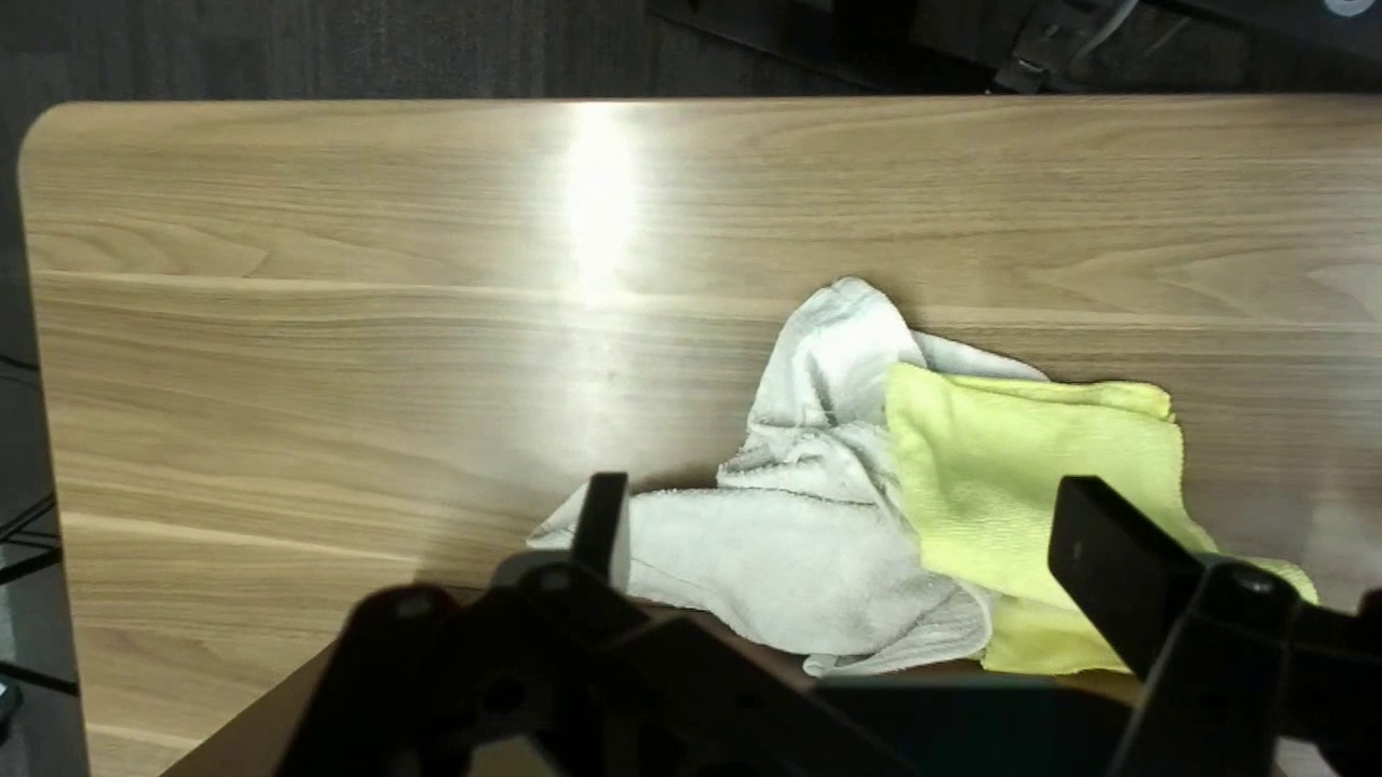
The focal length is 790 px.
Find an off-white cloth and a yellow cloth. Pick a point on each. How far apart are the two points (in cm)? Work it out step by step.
Off-white cloth: pixel (780, 548), depth ≈ 42.4 cm
Yellow cloth: pixel (996, 435), depth ≈ 39.9 cm
Offset across the image ≈ 12.3 cm
Depth offset = 42.4 - 39.9 = 2.5 cm
Distance = sqrt(offset across the image^2 + depth offset^2) = sqrt(12.3^2 + 2.5^2) = 12.6 cm
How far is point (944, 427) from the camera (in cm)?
39.3
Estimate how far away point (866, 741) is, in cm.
7.4
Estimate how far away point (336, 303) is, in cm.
50.1
